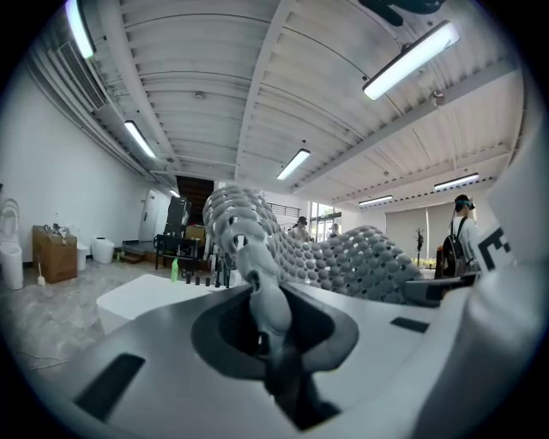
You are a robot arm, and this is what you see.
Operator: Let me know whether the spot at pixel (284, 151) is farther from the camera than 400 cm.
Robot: no
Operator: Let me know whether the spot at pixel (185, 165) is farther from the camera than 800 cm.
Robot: no
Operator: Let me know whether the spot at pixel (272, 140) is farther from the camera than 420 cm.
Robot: no
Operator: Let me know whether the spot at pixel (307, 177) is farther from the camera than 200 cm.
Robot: yes
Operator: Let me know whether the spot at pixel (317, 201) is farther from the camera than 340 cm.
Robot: yes
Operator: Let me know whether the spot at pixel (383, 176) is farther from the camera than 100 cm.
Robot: yes
